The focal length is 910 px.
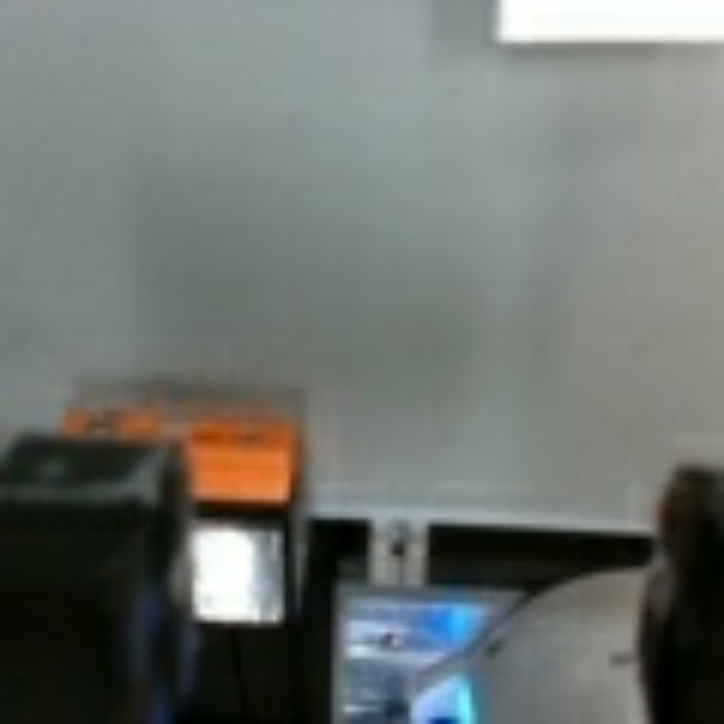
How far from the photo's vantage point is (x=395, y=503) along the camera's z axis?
0.768 ft

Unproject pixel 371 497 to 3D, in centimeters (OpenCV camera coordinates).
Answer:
(-0.5, 2.7, 23.3)

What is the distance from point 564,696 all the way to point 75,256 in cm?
22.5

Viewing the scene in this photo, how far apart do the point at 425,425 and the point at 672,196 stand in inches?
3.04

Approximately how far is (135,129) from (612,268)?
0.358ft

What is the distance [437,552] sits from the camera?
1.258 ft

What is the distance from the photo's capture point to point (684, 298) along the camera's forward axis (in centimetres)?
21.0

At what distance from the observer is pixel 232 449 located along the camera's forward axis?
0.216 m

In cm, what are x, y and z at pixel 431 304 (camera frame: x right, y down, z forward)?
(0.9, -2.0, 21.2)

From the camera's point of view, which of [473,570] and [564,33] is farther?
[473,570]

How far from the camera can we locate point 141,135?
0.199 m

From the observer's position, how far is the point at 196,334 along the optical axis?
8.52 inches

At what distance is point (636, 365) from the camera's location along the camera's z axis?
0.217 meters

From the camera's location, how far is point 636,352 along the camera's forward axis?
216 millimetres

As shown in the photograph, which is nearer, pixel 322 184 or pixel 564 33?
pixel 564 33

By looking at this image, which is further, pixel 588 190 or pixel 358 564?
pixel 358 564

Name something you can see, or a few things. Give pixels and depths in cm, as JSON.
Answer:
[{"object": "orange button", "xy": [226, 455], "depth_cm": 21.6}]

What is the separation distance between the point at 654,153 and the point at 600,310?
0.036 m
